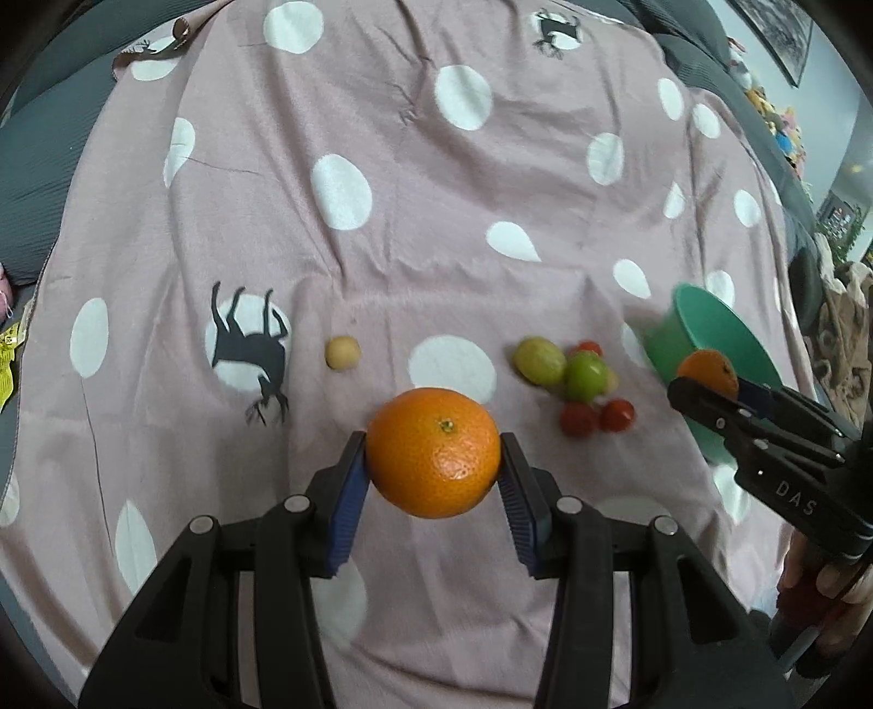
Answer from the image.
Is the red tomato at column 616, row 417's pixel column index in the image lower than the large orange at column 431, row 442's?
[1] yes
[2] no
2
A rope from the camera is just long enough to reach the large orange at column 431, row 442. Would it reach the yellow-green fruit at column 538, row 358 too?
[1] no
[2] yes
1
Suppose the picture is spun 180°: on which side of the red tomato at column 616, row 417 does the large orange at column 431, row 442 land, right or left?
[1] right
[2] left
1
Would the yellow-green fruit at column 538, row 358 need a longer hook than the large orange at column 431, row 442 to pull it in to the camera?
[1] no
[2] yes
2
